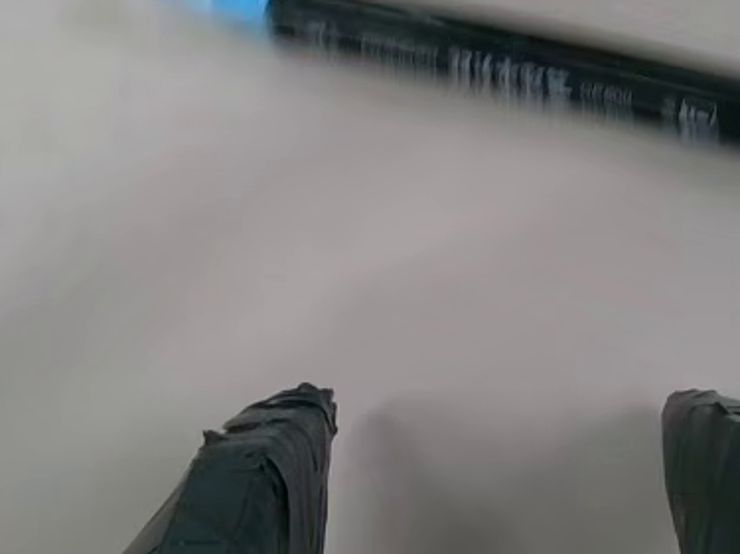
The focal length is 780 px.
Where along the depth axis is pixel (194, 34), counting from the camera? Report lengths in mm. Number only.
149
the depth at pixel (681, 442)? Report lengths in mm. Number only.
92
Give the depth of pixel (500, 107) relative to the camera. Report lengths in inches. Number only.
5.2
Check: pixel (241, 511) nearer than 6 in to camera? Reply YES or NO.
YES
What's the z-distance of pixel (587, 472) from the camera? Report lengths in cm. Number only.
9.8
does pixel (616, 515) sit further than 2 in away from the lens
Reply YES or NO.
YES
